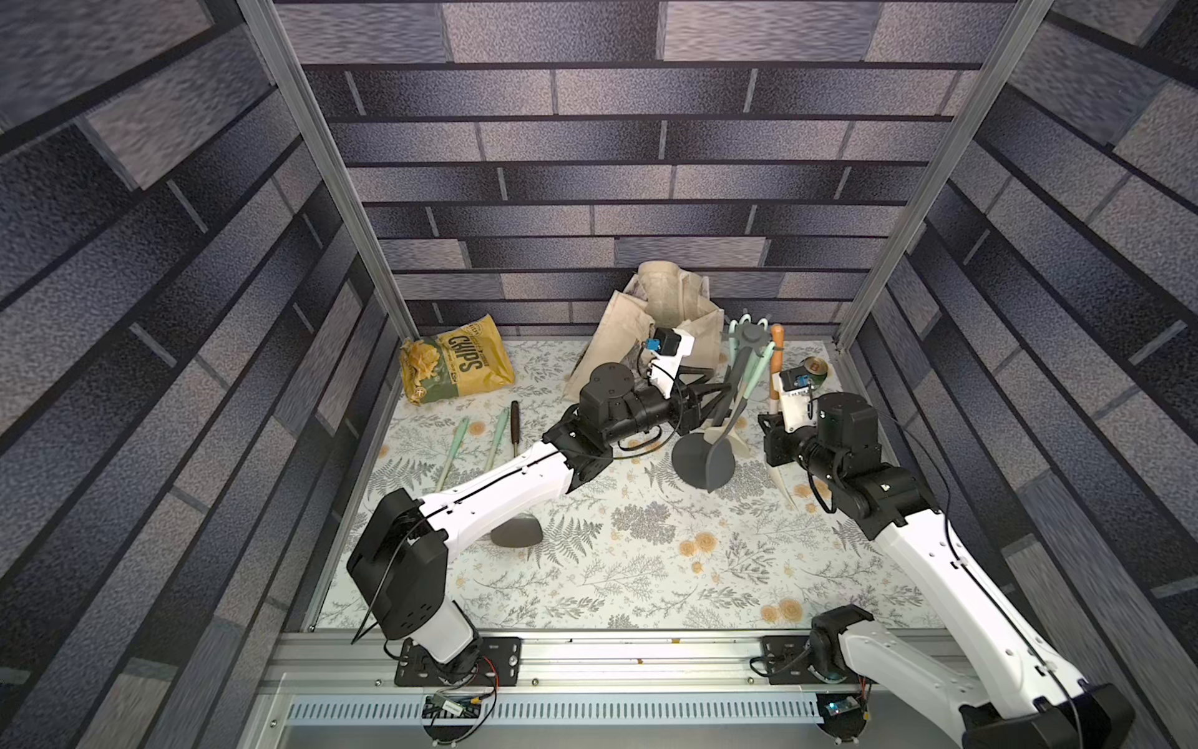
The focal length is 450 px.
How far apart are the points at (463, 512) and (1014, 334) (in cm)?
89.1
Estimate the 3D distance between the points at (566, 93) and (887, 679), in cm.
102.1
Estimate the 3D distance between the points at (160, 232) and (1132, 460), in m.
1.25
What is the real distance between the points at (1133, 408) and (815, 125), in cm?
65.5
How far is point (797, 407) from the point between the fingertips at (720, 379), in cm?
11.7
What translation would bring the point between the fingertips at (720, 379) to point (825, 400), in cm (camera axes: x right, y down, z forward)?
11.1, 2.7, -9.9
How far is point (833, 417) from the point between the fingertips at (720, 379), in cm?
17.1
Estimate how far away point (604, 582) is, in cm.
84.1
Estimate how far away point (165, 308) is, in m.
0.56
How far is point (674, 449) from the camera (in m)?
1.01
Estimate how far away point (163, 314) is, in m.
0.56
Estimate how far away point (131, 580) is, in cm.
52.9
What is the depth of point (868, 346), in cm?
118.0
